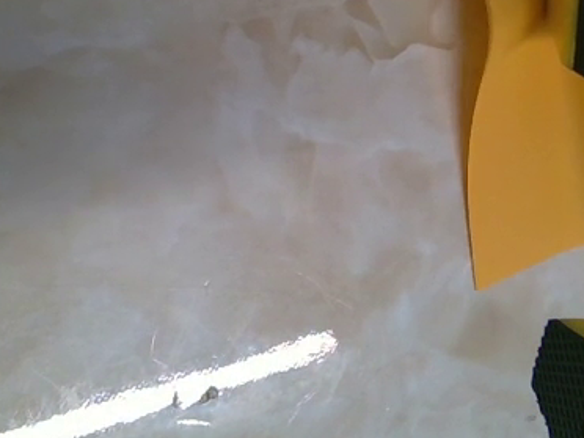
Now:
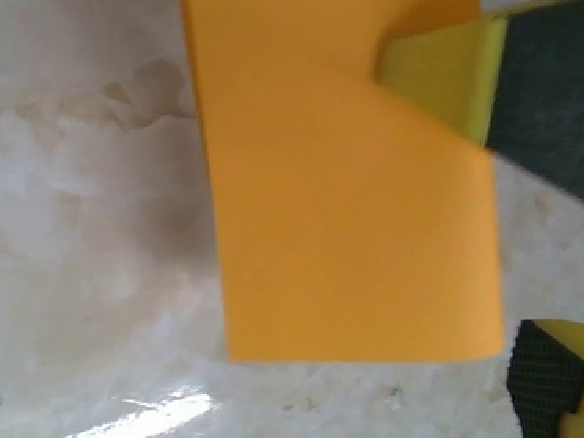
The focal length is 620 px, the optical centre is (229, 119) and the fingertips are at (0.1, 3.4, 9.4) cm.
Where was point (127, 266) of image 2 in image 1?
[366, 234]
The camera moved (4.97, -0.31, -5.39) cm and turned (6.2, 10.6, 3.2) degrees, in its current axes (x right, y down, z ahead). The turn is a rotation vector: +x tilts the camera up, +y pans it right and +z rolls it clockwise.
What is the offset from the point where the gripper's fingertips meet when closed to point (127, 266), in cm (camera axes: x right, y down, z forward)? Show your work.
Same point in image 1: (366, 234)
Lens distortion: small
With the camera's turn undone = (366, 234) rotated by (-6.2, -10.6, -3.2) degrees = (259, 297)
Disparity in x = 259 - 127 = 132 px
Pixels from centre = 259 - 229 = 30 px
Depth = (focal length · move right - pixels from centre · move ahead) / disparity = (620 · 4.97 - 30 · (-5.39)) / 132 = (3081.4 - (-161.7)) / 132 = 3243.1 / 132 = 24.6 cm
Right of the camera = (x - centre x) · depth / focal length = (127 - 229) · 24.6 / 620 = -4.0 cm
Down from the camera = (y - centre y) · depth / focal length = (266 - 119) · 24.6 / 620 = 5.8 cm
Offset = (right, down, depth) - fingertips = (-4.0, 5.8, 24.6) - (0.1, 3.4, 9.4) = (-4.1, 2.4, 15.2) cm
If I closed now, would that point be between the fingertips? no
